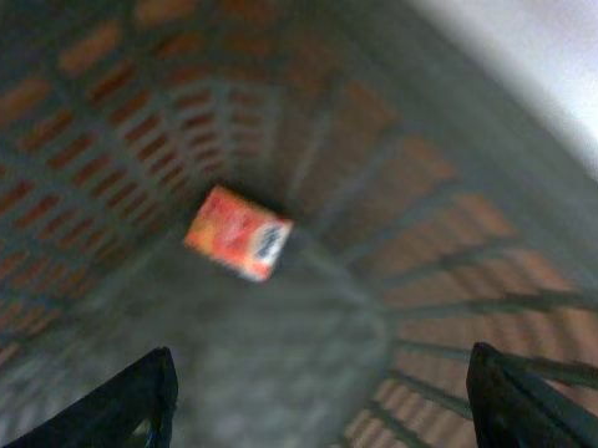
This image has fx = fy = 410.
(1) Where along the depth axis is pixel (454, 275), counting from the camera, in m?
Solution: 0.228 metres
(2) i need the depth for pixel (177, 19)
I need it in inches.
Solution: 7.1 inches
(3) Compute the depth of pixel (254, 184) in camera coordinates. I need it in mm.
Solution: 362 millimetres
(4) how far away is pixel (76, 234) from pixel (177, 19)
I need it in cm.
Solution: 15.4 centimetres
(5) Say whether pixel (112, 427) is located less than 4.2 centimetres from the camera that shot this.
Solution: nope
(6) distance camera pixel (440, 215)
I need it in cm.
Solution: 19.3 centimetres
